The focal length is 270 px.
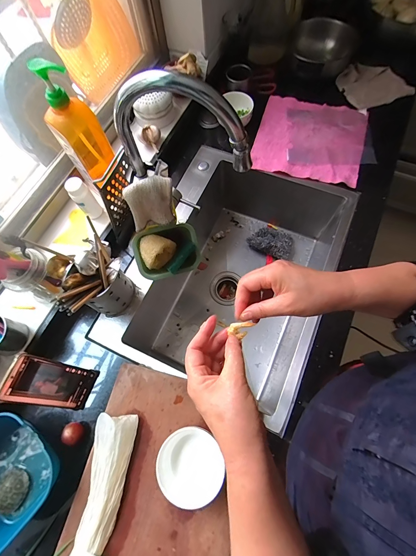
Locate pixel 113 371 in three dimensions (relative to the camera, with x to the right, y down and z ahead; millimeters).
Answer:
(-197, 193, 567)

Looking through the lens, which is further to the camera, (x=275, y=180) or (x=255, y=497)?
(x=275, y=180)

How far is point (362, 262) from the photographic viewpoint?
636 mm

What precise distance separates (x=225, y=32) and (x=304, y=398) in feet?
3.220

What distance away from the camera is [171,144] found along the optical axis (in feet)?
3.192

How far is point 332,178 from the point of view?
2.349 feet

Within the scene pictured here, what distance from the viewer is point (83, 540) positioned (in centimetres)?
43.0

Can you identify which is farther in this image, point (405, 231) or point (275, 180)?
point (405, 231)

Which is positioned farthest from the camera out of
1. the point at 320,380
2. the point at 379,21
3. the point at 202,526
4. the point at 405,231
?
the point at 405,231

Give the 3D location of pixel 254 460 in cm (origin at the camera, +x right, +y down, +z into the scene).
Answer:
(4.1, 16.2, 24.3)

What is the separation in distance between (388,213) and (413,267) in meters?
1.401

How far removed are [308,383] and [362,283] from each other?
1.034ft

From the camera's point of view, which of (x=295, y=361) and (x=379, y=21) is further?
(x=379, y=21)

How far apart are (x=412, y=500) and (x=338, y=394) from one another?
0.689ft

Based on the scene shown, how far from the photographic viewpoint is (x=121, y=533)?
17.71 inches

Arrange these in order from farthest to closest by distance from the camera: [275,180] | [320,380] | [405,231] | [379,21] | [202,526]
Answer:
[405,231] > [379,21] > [275,180] > [320,380] > [202,526]

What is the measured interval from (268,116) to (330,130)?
183 millimetres

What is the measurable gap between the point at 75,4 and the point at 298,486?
1.059m

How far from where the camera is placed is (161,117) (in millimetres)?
713

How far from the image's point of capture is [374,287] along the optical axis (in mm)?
306

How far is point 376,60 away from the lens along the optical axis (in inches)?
34.59

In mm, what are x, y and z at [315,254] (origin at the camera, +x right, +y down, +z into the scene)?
(344, -74, 874)

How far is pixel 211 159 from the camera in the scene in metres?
0.764
